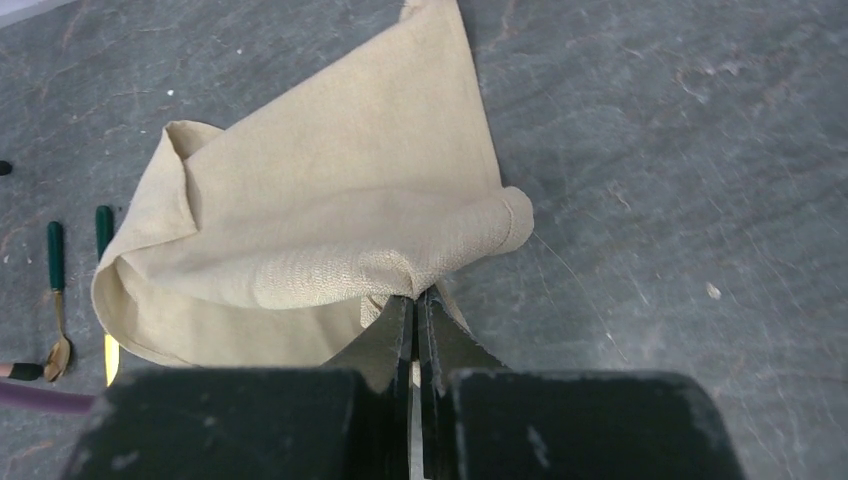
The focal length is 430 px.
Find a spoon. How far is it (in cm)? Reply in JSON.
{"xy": [60, 352], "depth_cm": 48.7}
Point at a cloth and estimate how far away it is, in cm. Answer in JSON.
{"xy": [307, 212], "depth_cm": 37.6}
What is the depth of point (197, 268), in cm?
38.4
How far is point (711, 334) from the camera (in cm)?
28.0
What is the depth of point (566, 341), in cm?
31.0
